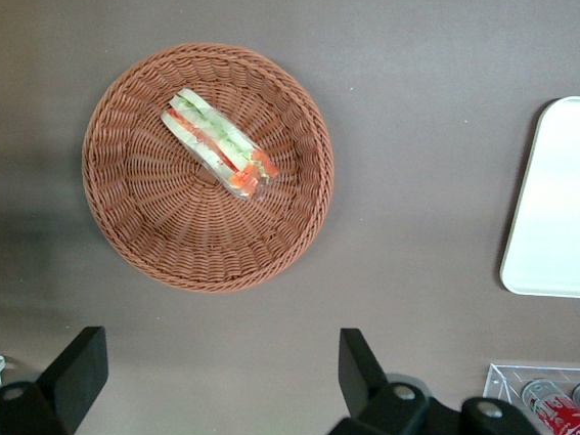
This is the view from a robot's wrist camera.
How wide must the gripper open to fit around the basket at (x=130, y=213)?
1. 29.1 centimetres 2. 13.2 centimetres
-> 1
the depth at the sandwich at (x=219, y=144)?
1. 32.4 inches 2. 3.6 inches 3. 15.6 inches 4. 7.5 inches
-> 3
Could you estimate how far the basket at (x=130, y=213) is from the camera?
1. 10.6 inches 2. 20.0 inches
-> 2
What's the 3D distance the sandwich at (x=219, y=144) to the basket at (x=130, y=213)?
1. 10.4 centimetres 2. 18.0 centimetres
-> 2
